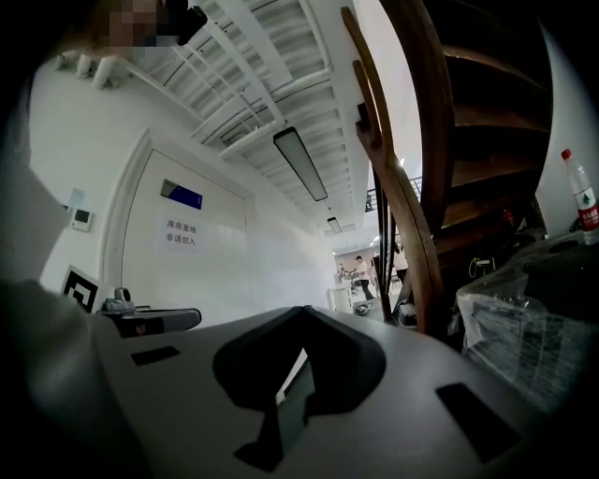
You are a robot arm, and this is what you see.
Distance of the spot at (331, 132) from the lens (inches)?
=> Approximately 50.5 inches
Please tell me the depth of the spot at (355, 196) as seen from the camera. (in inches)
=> Approximately 104.1 inches
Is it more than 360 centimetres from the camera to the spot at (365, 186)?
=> No
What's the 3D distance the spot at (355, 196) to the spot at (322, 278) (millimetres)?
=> Approximately 1931 millimetres
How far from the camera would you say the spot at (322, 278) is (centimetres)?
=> Approximately 321.0 centimetres
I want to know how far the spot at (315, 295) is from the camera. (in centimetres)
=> Approximately 251.2 centimetres
